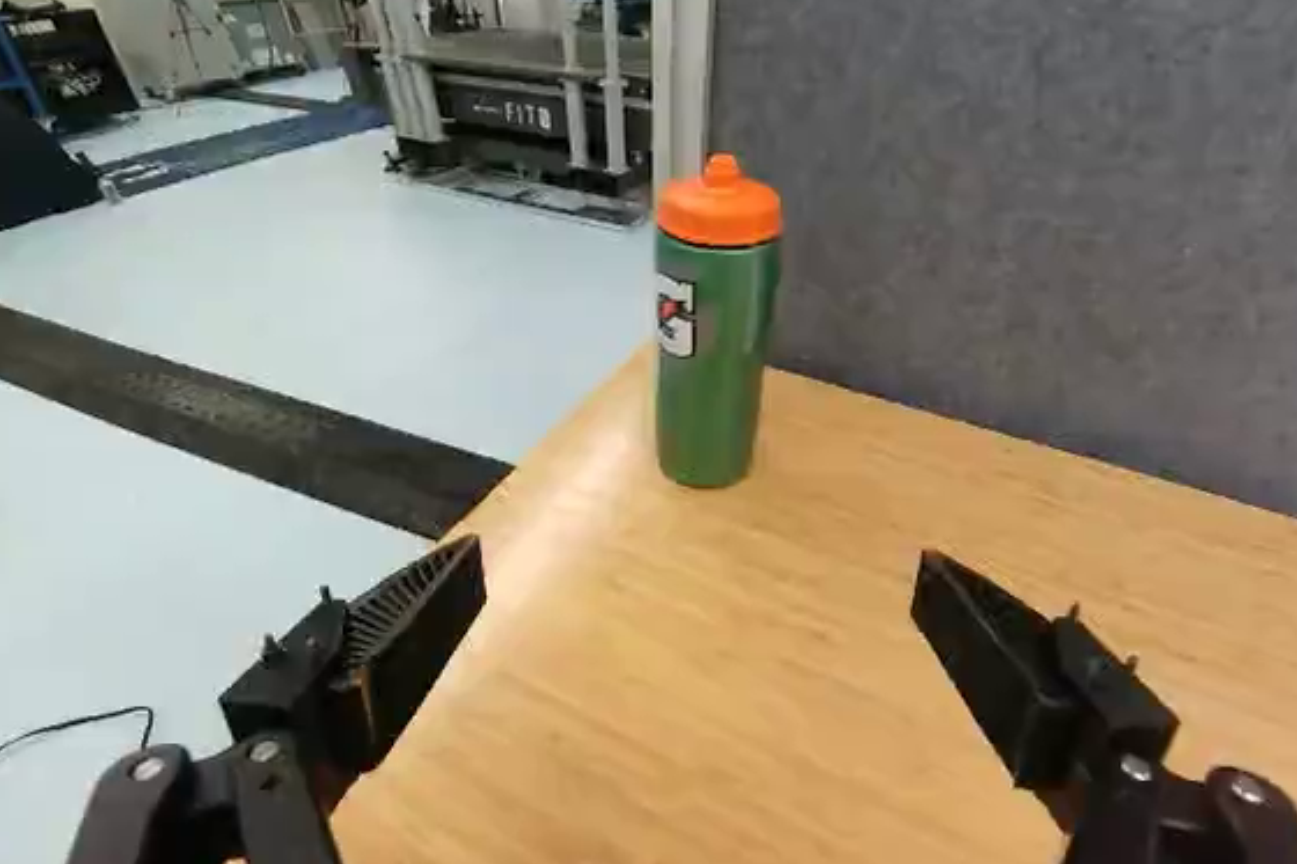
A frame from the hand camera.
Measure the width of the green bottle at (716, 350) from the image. approx. 6.9 cm
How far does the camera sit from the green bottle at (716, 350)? approx. 33.7 cm
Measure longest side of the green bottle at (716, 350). approx. 22.4 cm
